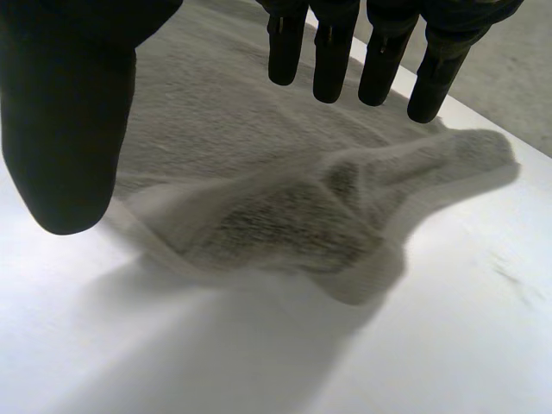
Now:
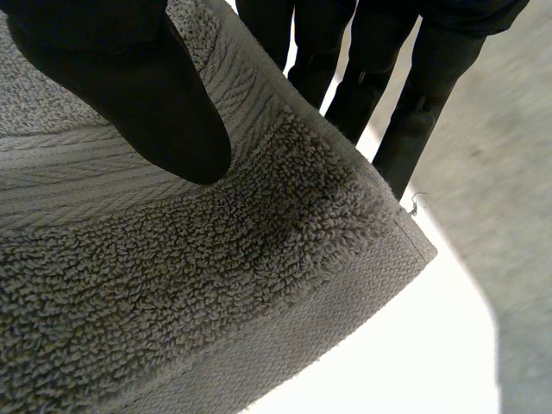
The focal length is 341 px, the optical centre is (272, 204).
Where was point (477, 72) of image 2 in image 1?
out of view
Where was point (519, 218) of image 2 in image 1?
out of view
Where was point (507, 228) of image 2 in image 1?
out of view
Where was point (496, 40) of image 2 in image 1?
out of view
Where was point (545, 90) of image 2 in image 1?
out of view
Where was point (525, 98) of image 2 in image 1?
out of view
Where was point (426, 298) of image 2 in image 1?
out of view
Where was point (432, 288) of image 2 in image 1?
out of view
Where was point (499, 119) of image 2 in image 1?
out of view
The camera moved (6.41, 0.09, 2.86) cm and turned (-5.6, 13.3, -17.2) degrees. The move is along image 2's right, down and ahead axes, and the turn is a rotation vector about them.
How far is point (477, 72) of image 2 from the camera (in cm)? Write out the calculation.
Match in image 1: out of view, so can't triangulate
Depth by eye ≈ 46.3 cm
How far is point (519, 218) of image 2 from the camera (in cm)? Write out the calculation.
Match in image 1: out of view, so can't triangulate
Depth by eye ≈ 47.4 cm
